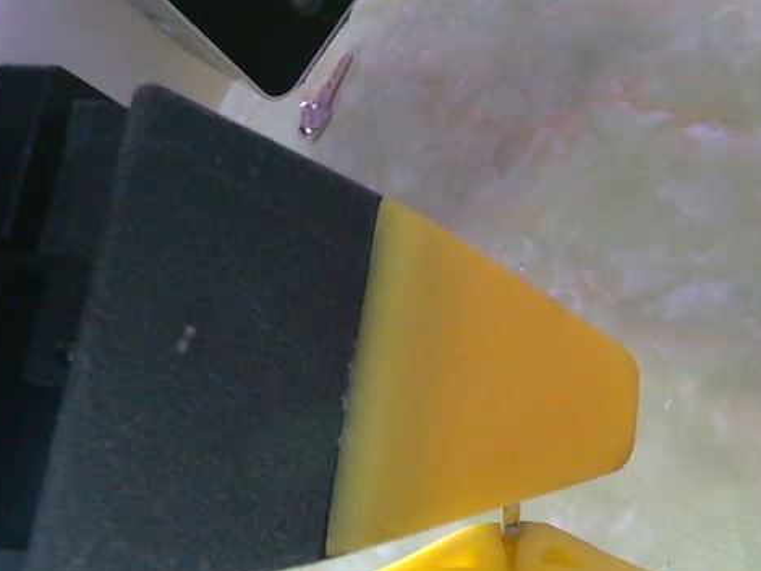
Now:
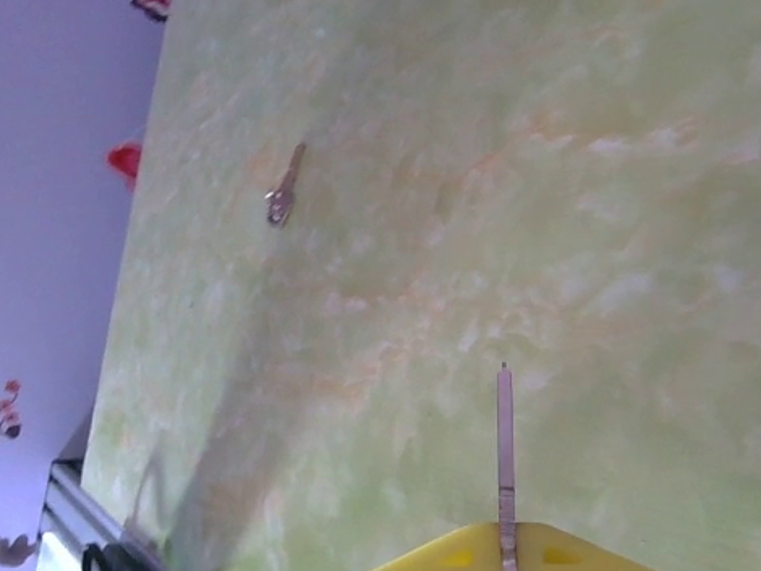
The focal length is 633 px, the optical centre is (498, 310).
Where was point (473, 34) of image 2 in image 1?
out of view
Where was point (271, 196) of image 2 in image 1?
[306, 105]
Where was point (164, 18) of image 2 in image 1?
out of view
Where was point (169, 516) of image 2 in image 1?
hidden
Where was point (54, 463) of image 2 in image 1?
hidden
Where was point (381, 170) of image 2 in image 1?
[436, 104]
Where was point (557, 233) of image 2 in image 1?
[630, 218]
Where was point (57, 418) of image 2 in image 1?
hidden
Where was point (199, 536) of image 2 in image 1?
hidden
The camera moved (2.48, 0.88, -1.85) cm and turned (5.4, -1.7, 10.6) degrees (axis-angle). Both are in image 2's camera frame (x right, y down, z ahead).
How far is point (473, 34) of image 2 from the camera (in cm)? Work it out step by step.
Match in image 1: out of view, so can't triangulate
Estimated depth ≈ 28.7 cm
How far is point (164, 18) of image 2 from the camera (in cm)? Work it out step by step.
Match in image 1: out of view, so can't triangulate
Estimated depth ≈ 69.0 cm
